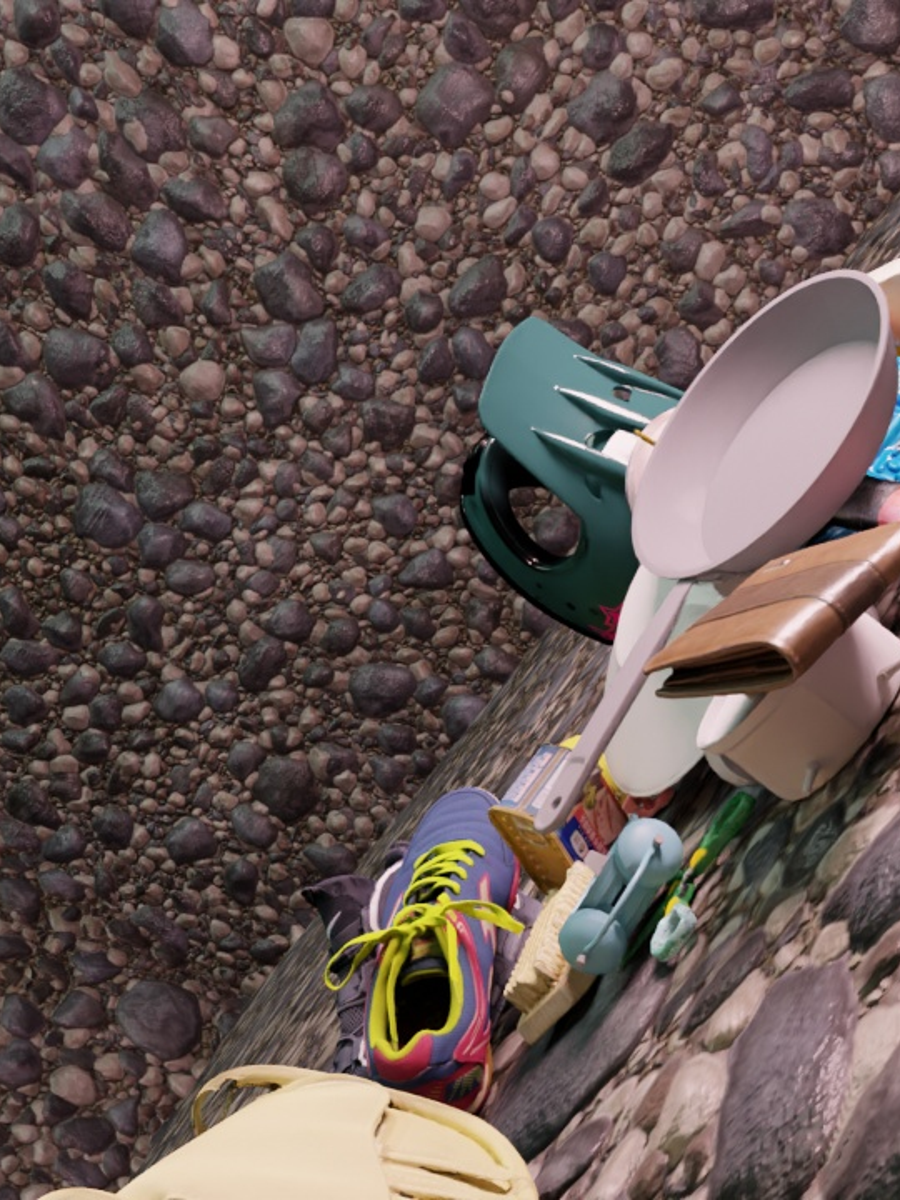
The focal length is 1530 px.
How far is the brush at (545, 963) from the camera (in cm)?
87.2
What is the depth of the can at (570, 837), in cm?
94.5
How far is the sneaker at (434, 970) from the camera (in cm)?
92.7
